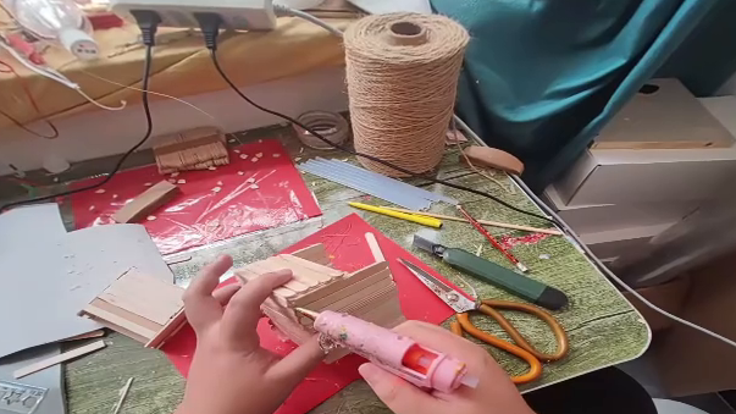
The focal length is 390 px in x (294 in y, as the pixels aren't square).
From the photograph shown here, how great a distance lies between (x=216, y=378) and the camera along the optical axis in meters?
0.246

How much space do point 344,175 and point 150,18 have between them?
0.956 ft

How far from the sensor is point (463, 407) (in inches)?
7.67

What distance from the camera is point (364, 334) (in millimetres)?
214

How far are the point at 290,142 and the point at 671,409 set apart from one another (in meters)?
1.201

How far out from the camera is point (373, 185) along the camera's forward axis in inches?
21.52

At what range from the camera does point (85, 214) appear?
0.525 metres

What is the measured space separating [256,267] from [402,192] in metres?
0.270

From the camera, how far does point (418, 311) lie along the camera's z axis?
0.395m

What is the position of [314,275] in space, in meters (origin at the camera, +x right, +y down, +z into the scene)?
(-0.041, 0.068, 0.285)

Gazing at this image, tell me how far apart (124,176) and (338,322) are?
49.5 centimetres

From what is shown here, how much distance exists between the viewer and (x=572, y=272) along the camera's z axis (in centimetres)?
42.8

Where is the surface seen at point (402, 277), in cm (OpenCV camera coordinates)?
(3.9, 10.5, 42.2)

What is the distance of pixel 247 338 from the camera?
254 millimetres

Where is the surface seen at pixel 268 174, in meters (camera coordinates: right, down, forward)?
(-0.137, -0.054, 0.572)

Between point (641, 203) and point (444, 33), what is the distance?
0.559 m

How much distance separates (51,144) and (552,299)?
719 millimetres

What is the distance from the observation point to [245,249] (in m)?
0.467
